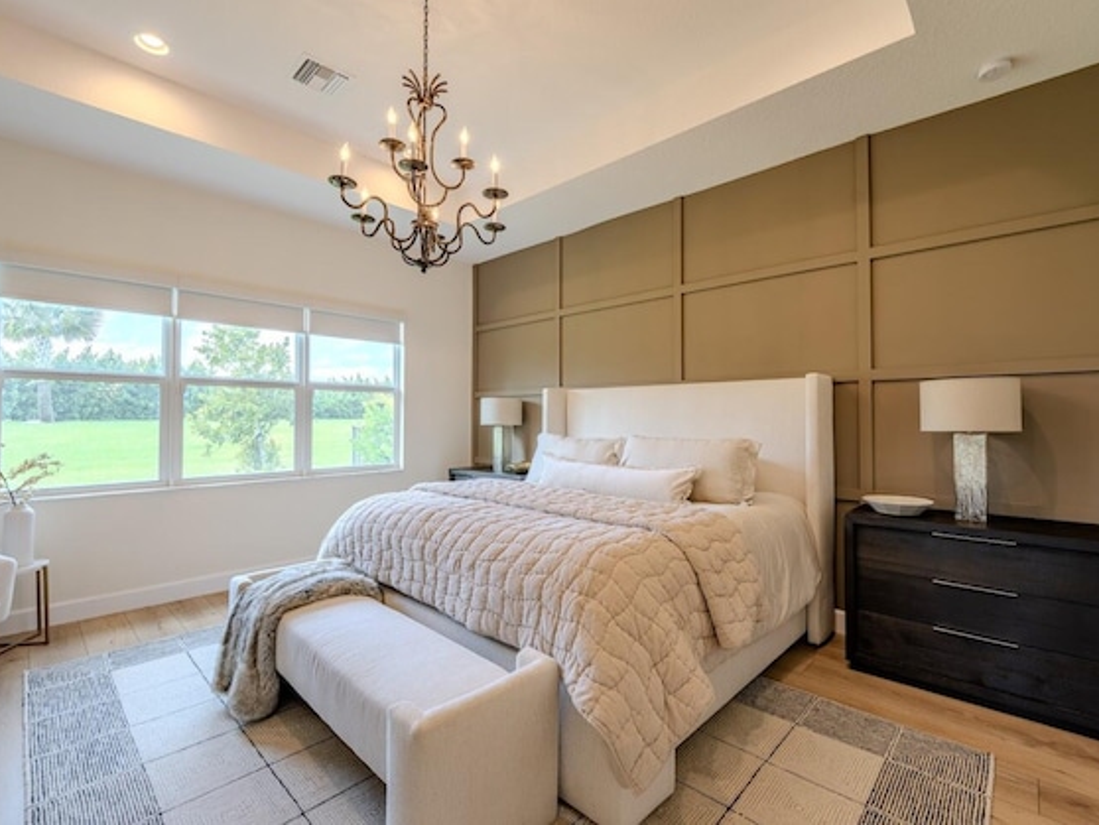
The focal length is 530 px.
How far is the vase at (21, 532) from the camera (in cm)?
273.2
